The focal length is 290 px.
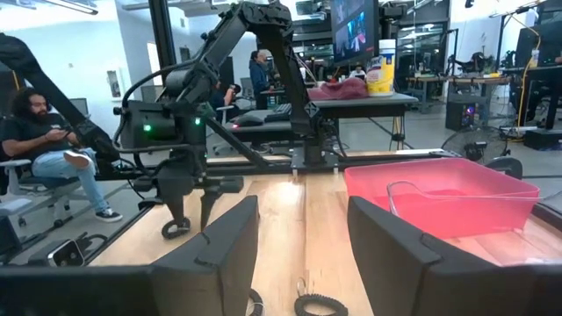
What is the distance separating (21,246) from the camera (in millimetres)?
2060

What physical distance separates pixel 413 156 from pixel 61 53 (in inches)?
205.58

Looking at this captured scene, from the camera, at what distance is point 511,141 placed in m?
3.790

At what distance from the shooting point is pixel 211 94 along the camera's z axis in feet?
1.570

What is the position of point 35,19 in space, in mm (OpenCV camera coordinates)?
(-3470, -1988, 4015)

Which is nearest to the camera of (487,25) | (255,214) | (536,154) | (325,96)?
(255,214)

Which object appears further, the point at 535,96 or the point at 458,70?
the point at 458,70

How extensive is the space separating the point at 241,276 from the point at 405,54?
5.721 metres

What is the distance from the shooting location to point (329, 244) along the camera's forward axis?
17.33 inches

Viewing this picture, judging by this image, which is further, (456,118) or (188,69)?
(456,118)

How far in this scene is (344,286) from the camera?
352 millimetres

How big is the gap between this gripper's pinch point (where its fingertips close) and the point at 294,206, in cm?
47.5

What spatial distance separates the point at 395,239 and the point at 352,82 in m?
1.118

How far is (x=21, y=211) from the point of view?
1.951 m

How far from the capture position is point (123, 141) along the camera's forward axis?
41.8 cm

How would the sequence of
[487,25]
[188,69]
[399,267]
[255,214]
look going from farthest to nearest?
[487,25] → [188,69] → [255,214] → [399,267]

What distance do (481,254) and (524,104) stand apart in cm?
438.1

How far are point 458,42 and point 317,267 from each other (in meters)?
5.568

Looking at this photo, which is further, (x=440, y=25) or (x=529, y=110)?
(x=440, y=25)

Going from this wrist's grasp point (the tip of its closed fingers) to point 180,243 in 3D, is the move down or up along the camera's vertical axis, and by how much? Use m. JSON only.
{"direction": "down", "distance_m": 0.123}

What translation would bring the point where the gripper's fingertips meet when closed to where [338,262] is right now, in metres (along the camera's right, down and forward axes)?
(0.073, 0.127, 0.288)

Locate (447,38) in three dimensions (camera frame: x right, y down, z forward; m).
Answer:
(2.819, -2.028, 4.715)

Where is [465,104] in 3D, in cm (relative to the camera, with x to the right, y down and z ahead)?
(261.0, -77.1, 393.7)

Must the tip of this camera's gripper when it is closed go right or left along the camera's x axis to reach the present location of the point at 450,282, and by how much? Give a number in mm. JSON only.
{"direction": "right", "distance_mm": 22}

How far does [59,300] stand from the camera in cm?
3.5

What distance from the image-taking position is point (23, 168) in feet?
6.967

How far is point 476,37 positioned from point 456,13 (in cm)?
51.3
